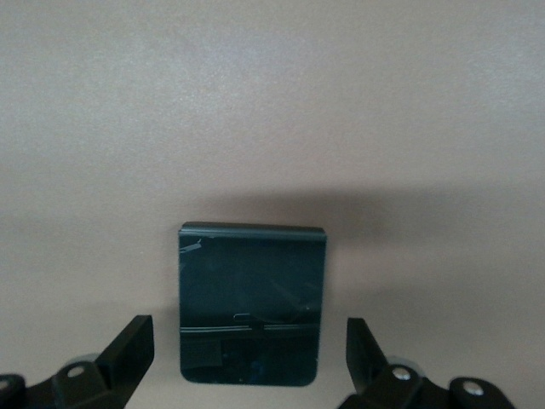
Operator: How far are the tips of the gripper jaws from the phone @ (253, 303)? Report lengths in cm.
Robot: The phone @ (253, 303) lies roughly 1.1 cm from the fingertips.
